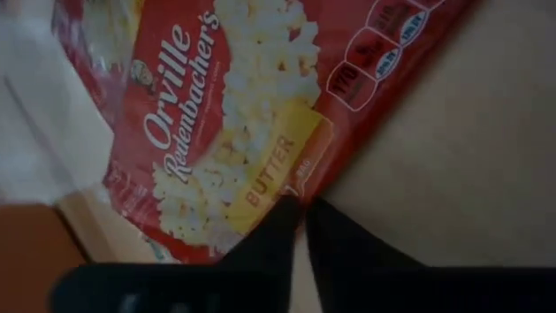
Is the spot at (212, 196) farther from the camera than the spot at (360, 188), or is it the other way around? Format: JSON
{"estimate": "spot at (212, 196)"}
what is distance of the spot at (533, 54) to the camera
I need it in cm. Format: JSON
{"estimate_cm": 6.9}
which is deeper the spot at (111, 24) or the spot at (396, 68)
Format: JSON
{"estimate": "spot at (111, 24)"}
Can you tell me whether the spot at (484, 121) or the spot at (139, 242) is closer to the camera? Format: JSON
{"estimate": "spot at (484, 121)"}
